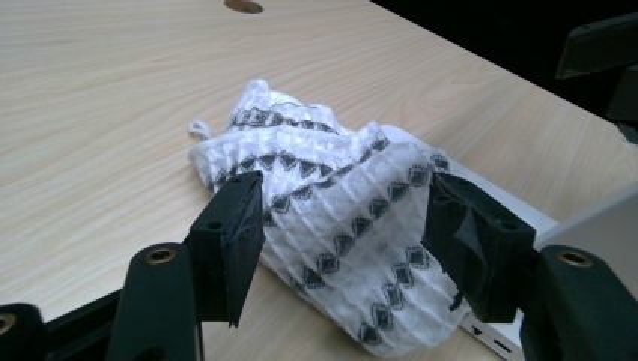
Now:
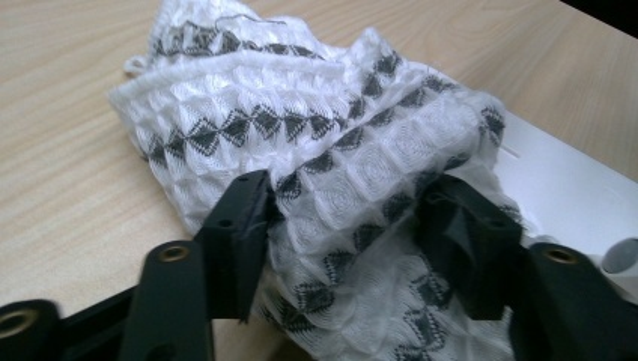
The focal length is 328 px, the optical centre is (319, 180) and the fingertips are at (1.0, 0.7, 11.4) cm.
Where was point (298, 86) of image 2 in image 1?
[315, 147]
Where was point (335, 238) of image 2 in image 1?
[320, 241]
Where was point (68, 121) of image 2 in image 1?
[148, 159]
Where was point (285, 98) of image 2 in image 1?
[304, 152]
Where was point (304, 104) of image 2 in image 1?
[317, 157]
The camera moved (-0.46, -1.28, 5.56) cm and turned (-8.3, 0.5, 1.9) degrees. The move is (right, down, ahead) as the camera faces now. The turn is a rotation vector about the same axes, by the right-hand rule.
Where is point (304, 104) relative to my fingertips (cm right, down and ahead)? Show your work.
In image 1: (317, 157)
Lens distortion: small
Corrected for the turn = (317, 157) rotated by (8.3, -0.5, -1.9) degrees = (312, 109)
Shift in x = 312 - 304 = 8 px, too small to triangulate
Depth ≈ 10.4 cm
Right of the camera = (x - centre x) * depth / focal length = (304 - 319) * 10.4 / 328 = -0.5 cm
Down from the camera = (y - centre y) * depth / focal length = (104 - 180) * 10.4 / 328 = -2.4 cm
From the fingertips = (right, down, depth) - fingertips = (-0.5, -2.4, 10.4) - (1.0, 0.7, 11.4) = (-1.5, -3.1, -1.0) cm
Would the fingertips close on that exact spot? no
